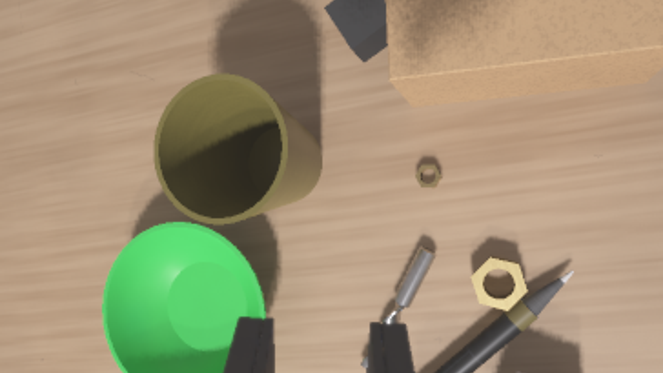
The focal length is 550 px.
| proximity winner the bowl at 177,312 vs the marker at 487,344 | The marker |
| measured depth of the spot at pixel 59,4 | 0.408 m |
| range the cup at 232,151 to the bowl at 177,312 | 0.116 m |
| spatial distance the marker at 487,344 to the cube at 361,17 | 0.191 m |
| the nut at 423,170 → the spot at pixel 512,179 length | 0.049 m |
